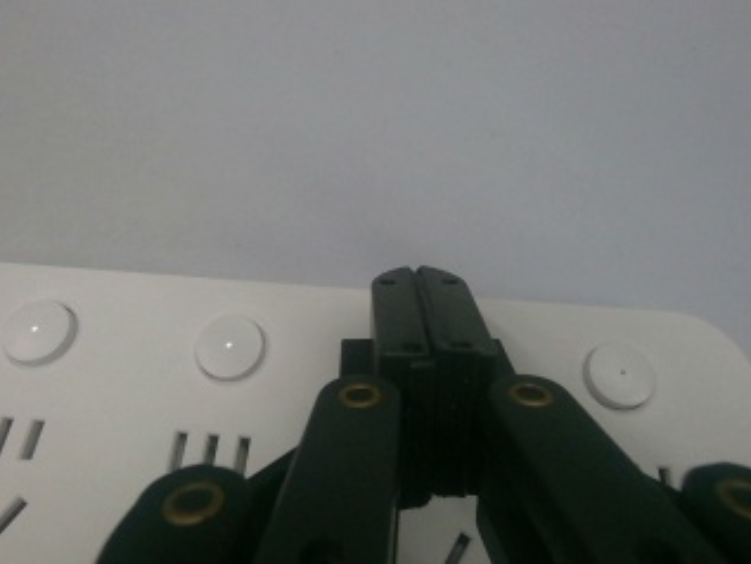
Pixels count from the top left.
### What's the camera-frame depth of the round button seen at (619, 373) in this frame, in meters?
0.109 m

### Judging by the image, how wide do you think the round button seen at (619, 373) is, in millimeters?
14 mm

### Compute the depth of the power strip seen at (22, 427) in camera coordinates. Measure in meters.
0.103 m

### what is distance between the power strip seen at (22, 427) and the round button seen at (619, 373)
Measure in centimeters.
12.4 cm

